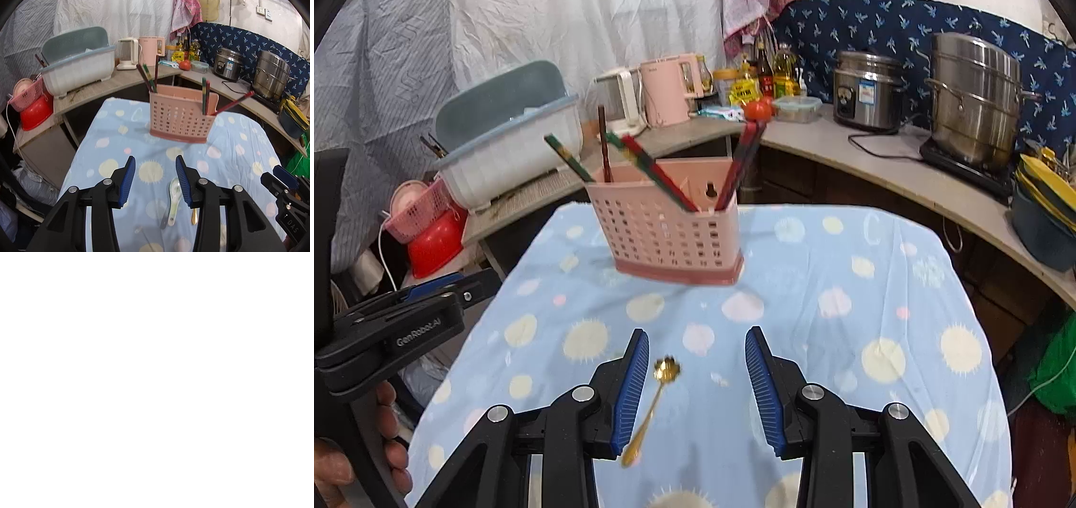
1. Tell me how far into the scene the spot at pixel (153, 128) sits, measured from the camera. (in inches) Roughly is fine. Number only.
15
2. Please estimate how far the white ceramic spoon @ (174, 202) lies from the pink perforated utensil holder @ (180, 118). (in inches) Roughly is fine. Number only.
8
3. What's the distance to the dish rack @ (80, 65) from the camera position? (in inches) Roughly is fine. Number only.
17
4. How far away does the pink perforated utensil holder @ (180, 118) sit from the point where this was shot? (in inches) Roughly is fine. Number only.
13
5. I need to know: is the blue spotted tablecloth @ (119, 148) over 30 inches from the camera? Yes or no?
no
